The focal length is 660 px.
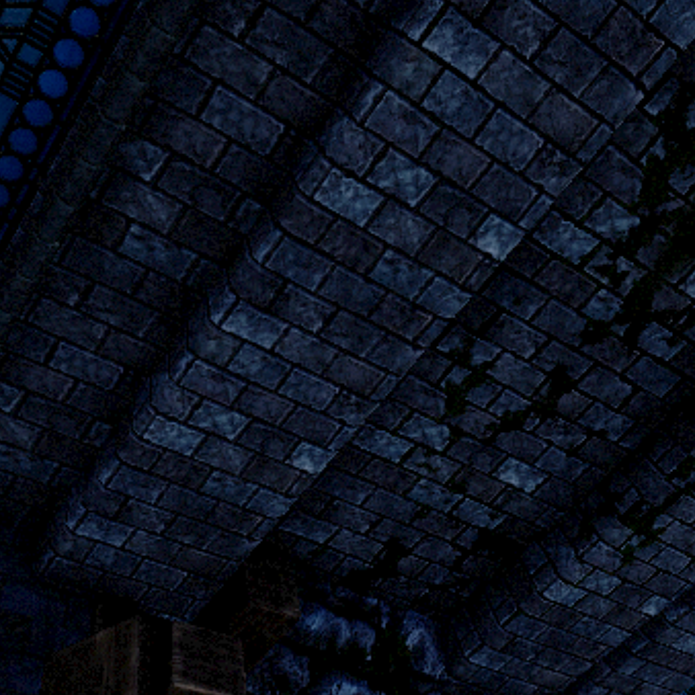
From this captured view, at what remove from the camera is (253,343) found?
10.1 feet

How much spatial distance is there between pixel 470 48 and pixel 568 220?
4.05 ft

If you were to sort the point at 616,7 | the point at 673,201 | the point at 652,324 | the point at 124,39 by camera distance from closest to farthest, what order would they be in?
the point at 124,39 → the point at 616,7 → the point at 673,201 → the point at 652,324

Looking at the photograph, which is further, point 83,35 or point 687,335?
point 687,335

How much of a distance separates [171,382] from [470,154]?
172cm

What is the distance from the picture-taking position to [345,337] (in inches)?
125

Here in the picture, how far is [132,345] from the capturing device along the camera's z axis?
3266 mm

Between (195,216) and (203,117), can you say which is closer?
(203,117)

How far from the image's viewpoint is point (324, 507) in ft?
14.0

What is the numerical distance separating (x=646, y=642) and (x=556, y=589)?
1.09m

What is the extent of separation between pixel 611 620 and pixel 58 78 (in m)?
4.89

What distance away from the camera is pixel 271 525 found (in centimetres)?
387

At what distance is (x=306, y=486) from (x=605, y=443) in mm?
1953

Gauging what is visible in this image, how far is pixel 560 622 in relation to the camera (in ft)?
16.3

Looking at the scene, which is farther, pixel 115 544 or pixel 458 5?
pixel 115 544

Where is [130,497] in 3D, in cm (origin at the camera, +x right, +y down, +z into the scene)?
(-116, 76, 347)

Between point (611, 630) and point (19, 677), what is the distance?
3.84 meters

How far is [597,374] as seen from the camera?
13.5 feet

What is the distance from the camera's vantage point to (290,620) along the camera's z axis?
402 cm

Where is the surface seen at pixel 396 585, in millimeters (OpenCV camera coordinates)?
(281, 1561, 4876)

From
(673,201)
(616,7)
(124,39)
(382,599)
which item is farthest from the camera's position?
(382,599)

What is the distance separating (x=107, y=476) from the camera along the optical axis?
338 cm

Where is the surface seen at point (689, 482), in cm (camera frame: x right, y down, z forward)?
(196, 74, 439)
